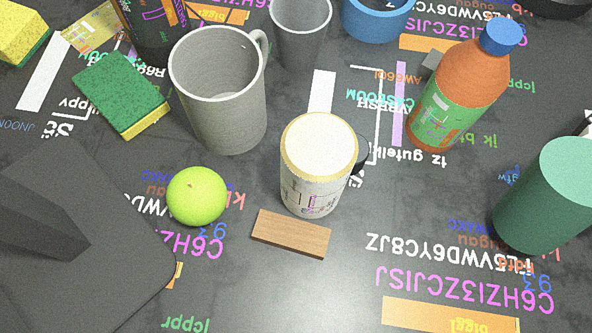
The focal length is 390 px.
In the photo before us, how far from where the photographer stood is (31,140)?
0.45 meters

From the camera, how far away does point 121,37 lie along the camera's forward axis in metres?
0.51

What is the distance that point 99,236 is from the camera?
0.40 m

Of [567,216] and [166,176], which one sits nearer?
[567,216]

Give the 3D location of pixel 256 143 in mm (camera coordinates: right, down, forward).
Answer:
(-47, -27, 451)

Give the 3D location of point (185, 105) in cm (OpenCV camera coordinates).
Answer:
(-10.5, -5.8, 37.0)

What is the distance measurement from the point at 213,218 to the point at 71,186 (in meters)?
0.17

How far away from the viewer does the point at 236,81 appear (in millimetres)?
456

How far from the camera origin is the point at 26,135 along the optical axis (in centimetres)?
45.0

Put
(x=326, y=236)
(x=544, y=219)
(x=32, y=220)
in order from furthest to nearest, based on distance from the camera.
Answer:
(x=326, y=236), (x=544, y=219), (x=32, y=220)

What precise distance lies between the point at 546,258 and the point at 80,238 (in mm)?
480

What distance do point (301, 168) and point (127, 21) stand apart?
269 millimetres

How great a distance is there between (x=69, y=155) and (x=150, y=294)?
184mm

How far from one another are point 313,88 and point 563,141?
271 mm

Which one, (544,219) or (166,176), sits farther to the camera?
(166,176)

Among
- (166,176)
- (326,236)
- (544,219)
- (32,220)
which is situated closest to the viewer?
(32,220)

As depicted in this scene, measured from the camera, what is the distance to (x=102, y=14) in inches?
20.54

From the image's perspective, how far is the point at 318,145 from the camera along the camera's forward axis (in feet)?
1.05

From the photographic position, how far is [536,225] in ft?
1.12

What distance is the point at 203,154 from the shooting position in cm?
44.8

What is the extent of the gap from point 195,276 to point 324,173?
184mm

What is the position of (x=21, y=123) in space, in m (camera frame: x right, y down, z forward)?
(-0.323, -0.051, 0.456)

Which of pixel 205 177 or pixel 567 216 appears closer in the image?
pixel 567 216
